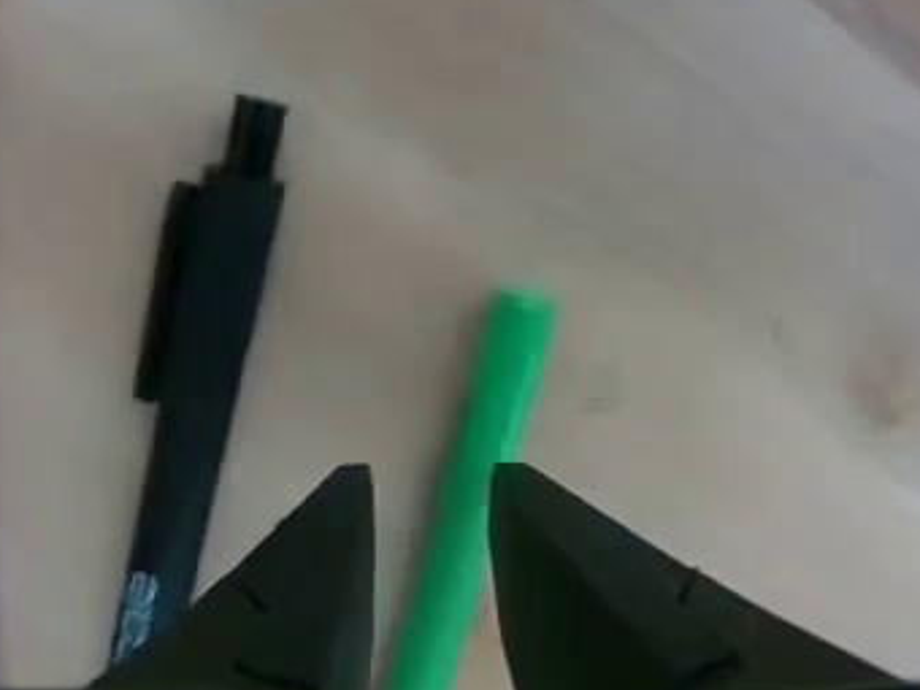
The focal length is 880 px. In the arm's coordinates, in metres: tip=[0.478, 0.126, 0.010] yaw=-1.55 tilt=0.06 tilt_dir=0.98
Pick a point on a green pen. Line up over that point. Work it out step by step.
Green pen: pixel (485, 407)
Spot straight below the gripper: (455, 473)
Error right in the image ≈ 0.003 m
Error up in the image ≈ 0.010 m
Image right, in the arm's axes = (cos(yaw), sin(yaw)) = (cos(-1.55), sin(-1.55)) = (0.021, -1.000)
Image up, in the arm's axes = (-sin(yaw), cos(yaw)) = (1.000, 0.021)
Move = error right × image right + error up × image up = 0.003 × (0.021, -1.000) + 0.010 × (1.000, 0.021) = (0.010, -0.003) m
New position = tip + move = (0.478, 0.126) + (0.010, -0.003) = (0.488, 0.123) m
Length of the move = √(0.010² + (-0.003)²) = 0.010 m
Lined up before moving (within 0.02 m)? 0.010 < 0.02, so yes
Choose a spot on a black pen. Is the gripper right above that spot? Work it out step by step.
Black pen: pixel (193, 353)
Spot straight below the gripper: (455, 473)
Error right in the image ≈ -0.034 m
Error up in the image ≈ 0.018 m
Image right, in the arm's axes = (cos(yaw), sin(yaw)) = (cos(-1.55), sin(-1.55)) = (0.021, -1.000)
Image up, in the arm's axes = (-sin(yaw), cos(yaw)) = (1.000, 0.021)
Move = error right × image right + error up × image up = -0.034 × (0.021, -1.000) + 0.018 × (1.000, 0.021) = (0.017, 0.034) m
New position = tip + move = (0.478, 0.126) + (0.017, 0.034) = (0.495, 0.160) m
Length of the move = √(0.017² + 0.034²) = 0.038 m
Lined up (within 0.02 m)? 0.038 ≥ 0.02, so no
